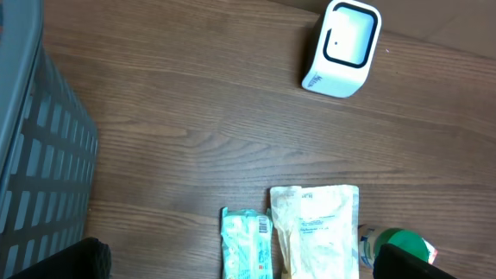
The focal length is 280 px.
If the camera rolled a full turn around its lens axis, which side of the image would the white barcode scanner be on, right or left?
right

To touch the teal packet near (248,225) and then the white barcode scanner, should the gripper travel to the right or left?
right

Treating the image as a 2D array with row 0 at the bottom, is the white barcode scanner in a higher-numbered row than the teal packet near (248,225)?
yes

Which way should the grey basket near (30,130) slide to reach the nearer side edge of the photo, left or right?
left

